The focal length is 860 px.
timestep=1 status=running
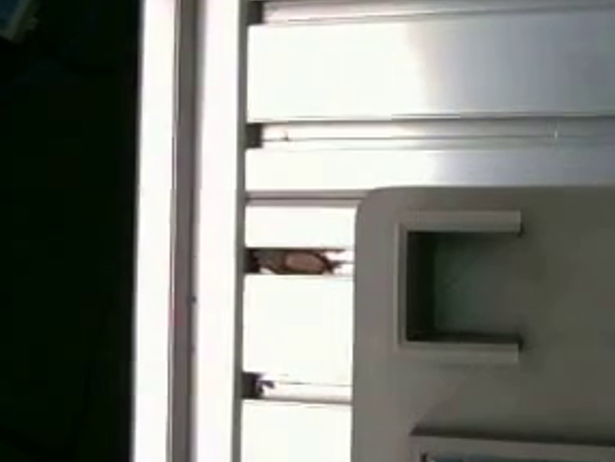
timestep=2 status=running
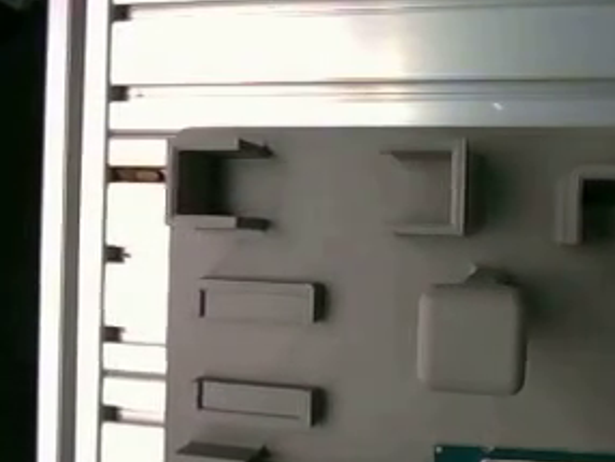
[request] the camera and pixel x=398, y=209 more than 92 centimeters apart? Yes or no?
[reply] no
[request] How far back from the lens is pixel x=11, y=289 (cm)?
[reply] 131.2 centimeters
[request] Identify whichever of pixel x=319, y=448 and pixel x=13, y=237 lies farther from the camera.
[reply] pixel x=13, y=237
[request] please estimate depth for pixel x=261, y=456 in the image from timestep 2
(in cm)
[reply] 38.0 centimeters
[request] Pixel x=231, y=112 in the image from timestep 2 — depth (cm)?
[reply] 39.6 centimeters
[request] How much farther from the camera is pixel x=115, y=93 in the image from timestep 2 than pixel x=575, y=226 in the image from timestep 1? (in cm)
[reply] 17.1 centimeters
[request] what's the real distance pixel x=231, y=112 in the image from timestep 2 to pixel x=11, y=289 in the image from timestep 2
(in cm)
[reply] 102.0 centimeters
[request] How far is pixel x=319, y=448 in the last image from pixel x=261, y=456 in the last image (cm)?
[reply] 2.6 centimeters
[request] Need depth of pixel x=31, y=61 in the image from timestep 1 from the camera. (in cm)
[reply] 118.3 centimeters
